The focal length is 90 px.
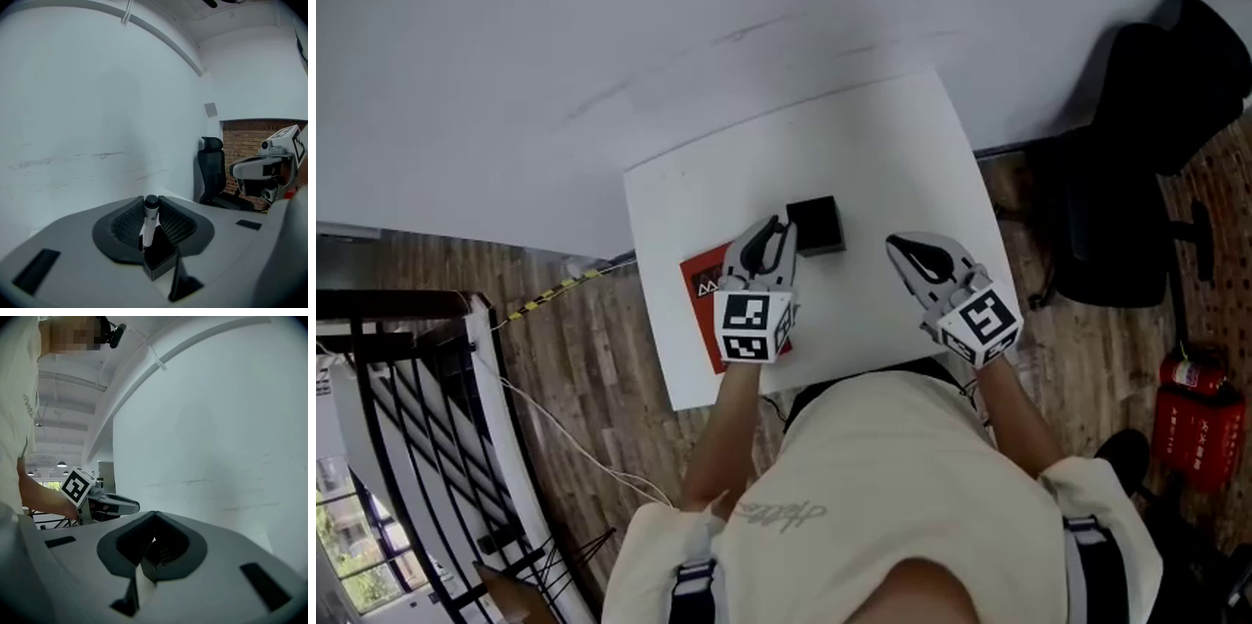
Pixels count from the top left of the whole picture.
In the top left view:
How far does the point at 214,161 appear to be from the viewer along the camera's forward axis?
0.915 m

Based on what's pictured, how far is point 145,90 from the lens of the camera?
44.5 centimetres

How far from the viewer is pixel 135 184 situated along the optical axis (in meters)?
0.448

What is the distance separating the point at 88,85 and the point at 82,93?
0.157 ft

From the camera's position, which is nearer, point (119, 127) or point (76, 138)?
point (76, 138)

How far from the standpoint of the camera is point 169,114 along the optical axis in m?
0.597

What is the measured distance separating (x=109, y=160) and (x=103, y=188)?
12.1cm

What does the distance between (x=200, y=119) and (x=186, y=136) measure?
1.421 ft

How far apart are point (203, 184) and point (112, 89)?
4.769ft

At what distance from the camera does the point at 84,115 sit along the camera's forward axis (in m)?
0.273

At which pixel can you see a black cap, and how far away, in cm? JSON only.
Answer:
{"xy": [151, 201], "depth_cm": 9.7}

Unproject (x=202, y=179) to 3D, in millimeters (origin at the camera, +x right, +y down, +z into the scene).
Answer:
(658, 339, 1138)

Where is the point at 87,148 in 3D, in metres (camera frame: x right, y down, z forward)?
(-0.248, -0.021, 0.295)

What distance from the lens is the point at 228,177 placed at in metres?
1.207

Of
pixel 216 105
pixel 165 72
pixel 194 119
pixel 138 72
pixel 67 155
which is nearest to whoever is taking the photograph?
pixel 67 155

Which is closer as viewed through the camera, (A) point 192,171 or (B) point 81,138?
(B) point 81,138

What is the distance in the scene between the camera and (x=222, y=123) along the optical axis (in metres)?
1.190

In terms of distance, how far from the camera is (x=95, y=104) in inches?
11.56
